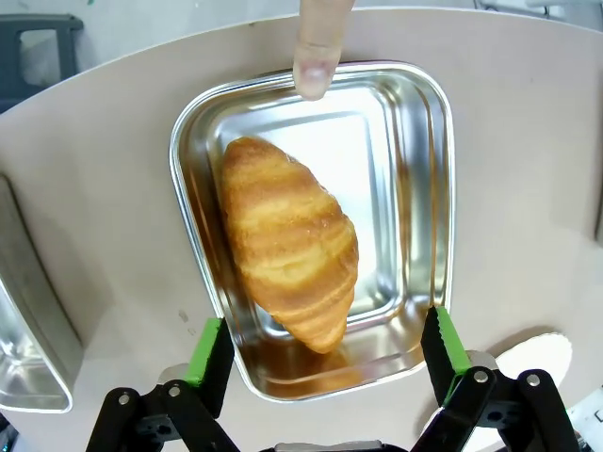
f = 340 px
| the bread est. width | 7 centimeters |
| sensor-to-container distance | 17 centimeters |
